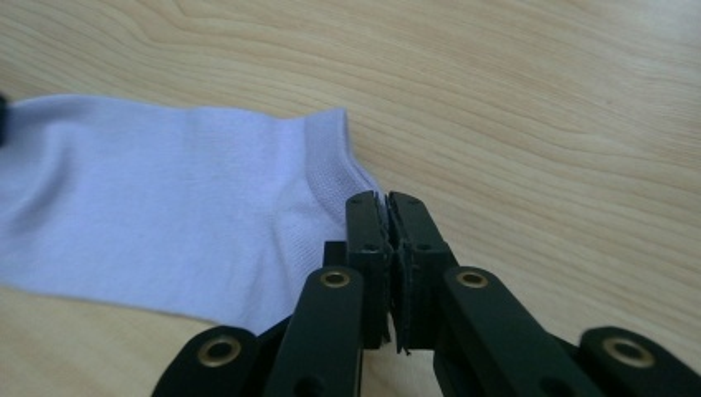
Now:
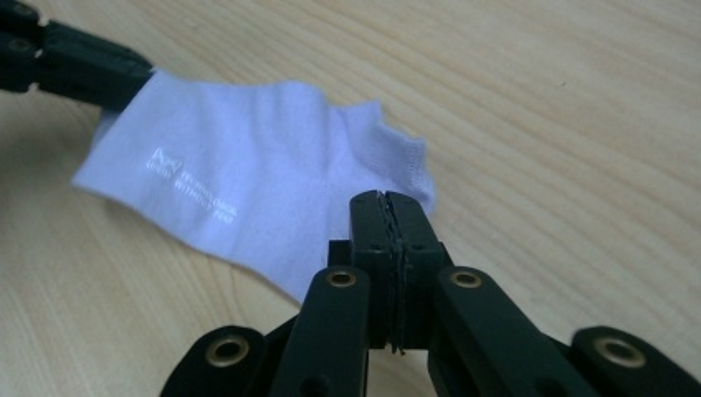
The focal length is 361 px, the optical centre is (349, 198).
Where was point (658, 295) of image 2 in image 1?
[106, 34]
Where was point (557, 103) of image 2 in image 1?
out of view
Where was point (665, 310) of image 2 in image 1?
[106, 39]
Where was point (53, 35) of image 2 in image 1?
moved
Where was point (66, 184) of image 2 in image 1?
out of view
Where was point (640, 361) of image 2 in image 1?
on the gripper
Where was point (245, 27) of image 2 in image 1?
out of view
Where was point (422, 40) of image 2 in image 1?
out of view
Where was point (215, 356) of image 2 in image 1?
on the gripper
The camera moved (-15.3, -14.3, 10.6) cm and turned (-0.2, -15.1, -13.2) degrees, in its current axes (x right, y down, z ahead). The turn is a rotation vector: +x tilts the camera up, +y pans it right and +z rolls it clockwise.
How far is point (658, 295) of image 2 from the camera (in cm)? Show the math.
In image 1: (106, 34)
Lens distortion: small
With the camera's turn undone = (106, 34) rotated by (0.2, 15.1, 13.2) degrees = (262, 16)
Disparity in x = 262 − 658 = -396 px
Pixels from centre = 262 − 349 = -87 px
Depth = (focal length × move right − pixels from centre × move ahead) ÷ disparity = (361 × (-15.3) − (-87) × 10.6) ÷ (-396) = (-5523.3 − (-922.2)) ÷ (-396) = -4601.1 ÷ (-396) = 11.6 cm
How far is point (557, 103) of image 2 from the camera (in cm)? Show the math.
In image 1: out of view, so can't triangulate
Depth by eye ≈ 15.5 cm
